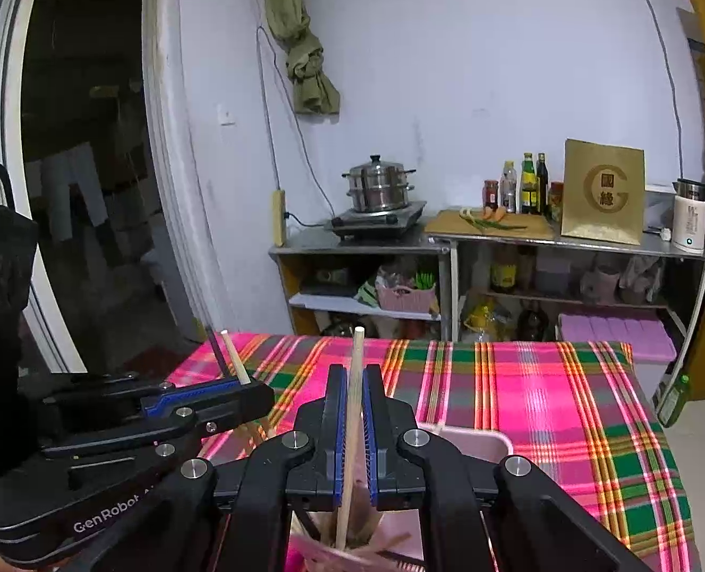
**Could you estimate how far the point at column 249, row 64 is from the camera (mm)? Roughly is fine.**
1094

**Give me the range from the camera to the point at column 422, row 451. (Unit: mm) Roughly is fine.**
73

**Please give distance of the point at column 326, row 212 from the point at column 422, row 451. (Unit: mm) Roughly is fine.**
1682

